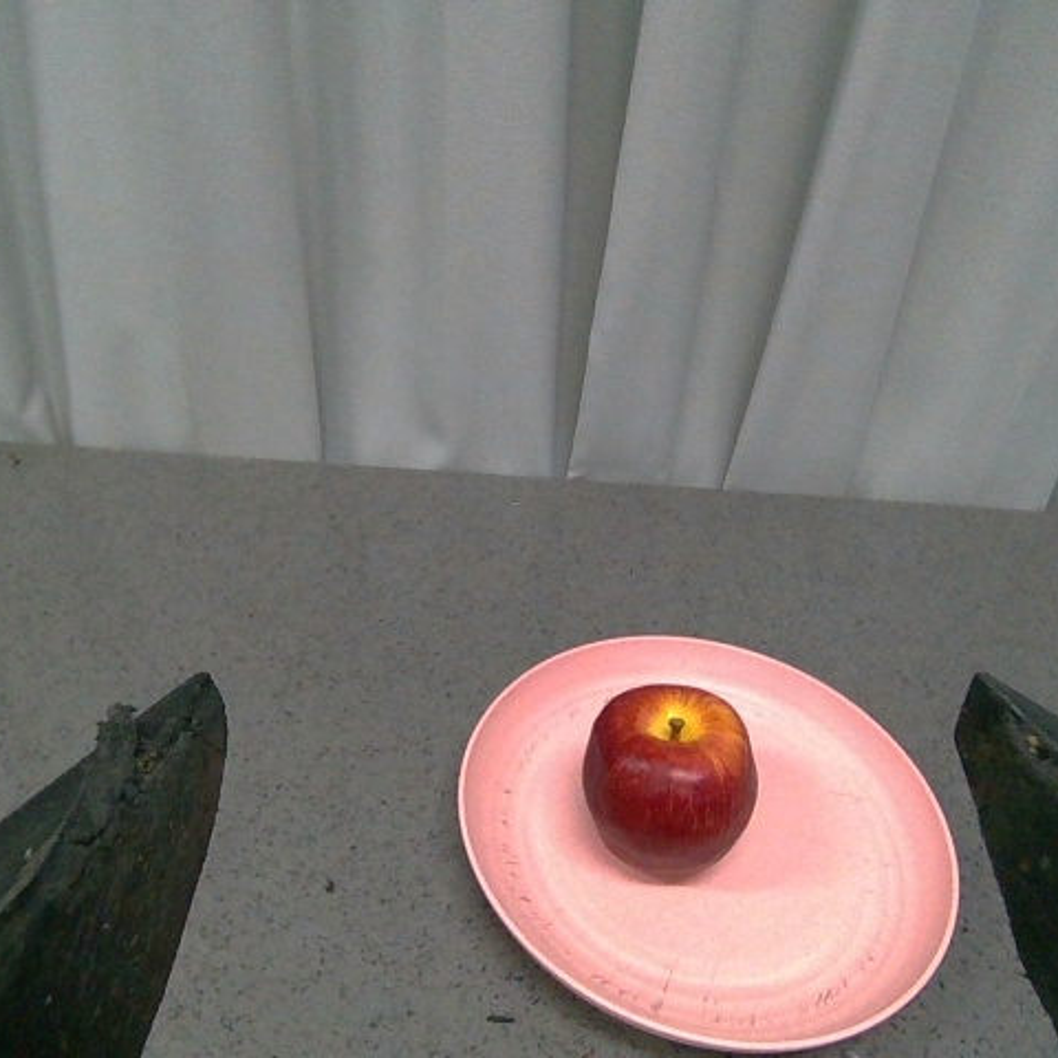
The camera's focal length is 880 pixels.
Compare the plate located at x=814, y=931 and the apple located at x=666, y=770. Which is longer in real life?
[a] the plate
[b] the apple
a
Pick down or up: on screen, which way is the apple located at x=666, y=770 from the plate located at x=814, y=931?
[a] up
[b] down
a
